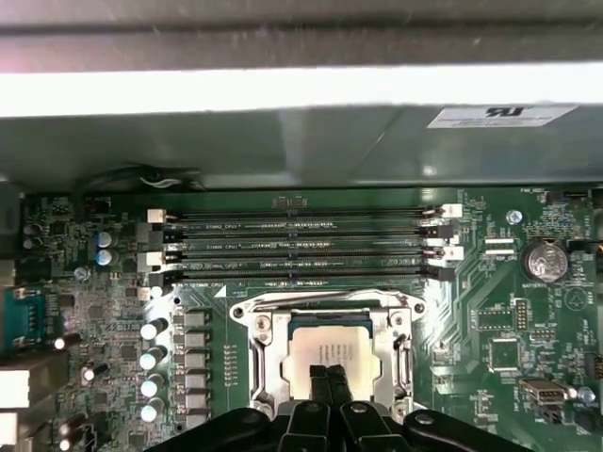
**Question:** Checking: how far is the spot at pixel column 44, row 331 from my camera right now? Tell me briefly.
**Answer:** Roughly 19 cm from the viewpoint.

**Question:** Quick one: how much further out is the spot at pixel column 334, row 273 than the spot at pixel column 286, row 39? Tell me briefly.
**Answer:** Just about 15 cm.

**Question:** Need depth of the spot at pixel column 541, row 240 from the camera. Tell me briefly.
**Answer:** Looks like 19 cm.

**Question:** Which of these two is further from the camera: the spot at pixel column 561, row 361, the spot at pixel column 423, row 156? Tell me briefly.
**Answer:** Looks like the spot at pixel column 561, row 361.

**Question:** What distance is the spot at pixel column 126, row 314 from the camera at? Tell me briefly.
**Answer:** Maybe 19 cm.

